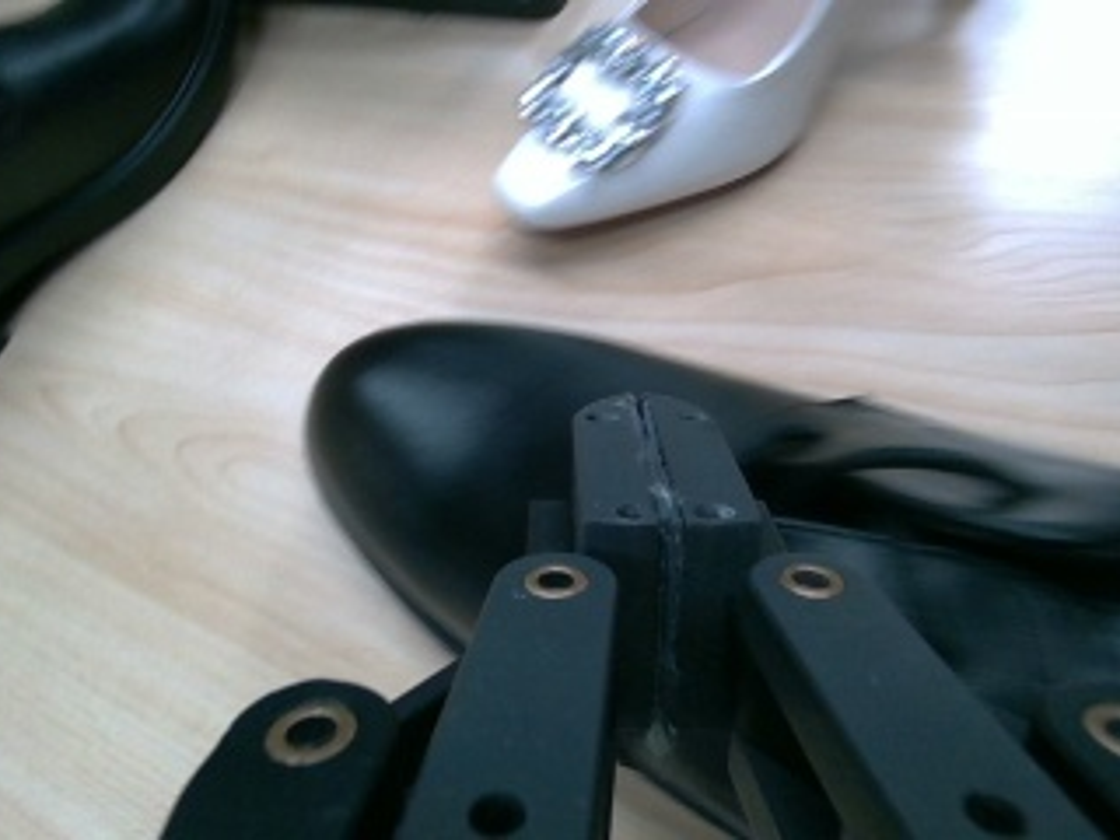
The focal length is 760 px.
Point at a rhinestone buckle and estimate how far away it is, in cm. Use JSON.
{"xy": [600, 99], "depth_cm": 24.5}
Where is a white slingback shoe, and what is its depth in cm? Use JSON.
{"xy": [673, 99], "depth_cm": 23.8}
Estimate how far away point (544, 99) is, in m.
0.256
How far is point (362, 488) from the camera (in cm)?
19.2
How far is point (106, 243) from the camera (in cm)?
32.4
